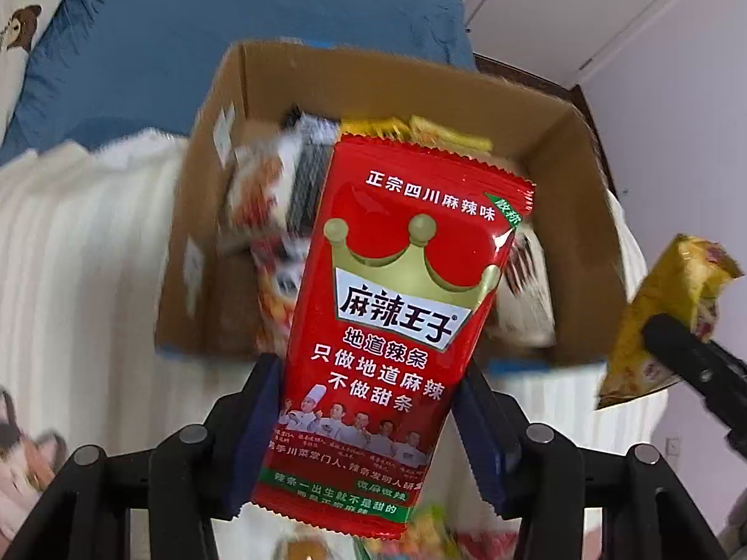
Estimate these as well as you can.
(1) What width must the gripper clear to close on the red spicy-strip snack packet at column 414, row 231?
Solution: 1.9 inches
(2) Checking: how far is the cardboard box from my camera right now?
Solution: 12.1 inches
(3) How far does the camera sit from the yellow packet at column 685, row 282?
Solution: 5.5 inches
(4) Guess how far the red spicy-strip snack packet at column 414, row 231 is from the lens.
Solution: 3.8 inches
